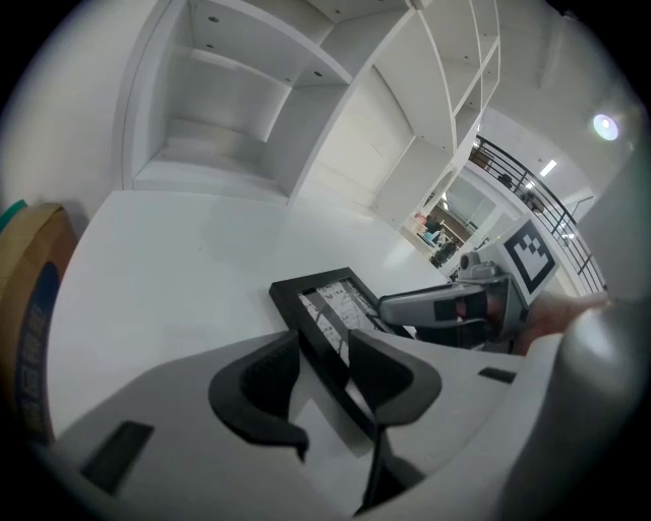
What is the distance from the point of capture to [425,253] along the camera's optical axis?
1.20 meters

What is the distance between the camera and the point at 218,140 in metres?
0.28

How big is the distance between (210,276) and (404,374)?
0.492ft

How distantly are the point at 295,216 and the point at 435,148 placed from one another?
2.887 feet

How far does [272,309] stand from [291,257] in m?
0.08

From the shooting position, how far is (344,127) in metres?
0.46

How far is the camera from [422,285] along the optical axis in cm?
37.1

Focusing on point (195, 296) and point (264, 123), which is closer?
point (195, 296)

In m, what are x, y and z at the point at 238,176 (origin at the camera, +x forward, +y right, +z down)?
(0.252, -0.167, -0.159)

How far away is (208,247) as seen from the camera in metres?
0.13

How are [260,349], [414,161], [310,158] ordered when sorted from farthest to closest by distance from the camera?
[414,161], [310,158], [260,349]

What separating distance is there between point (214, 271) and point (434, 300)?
195 mm

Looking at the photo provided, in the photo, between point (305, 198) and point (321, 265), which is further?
point (305, 198)

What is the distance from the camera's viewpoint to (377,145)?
1.969 ft

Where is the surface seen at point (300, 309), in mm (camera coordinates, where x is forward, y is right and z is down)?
(130, -22, 45)

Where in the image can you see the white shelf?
(224, 111)

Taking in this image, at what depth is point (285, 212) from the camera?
268 millimetres

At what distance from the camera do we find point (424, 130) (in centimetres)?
54.2
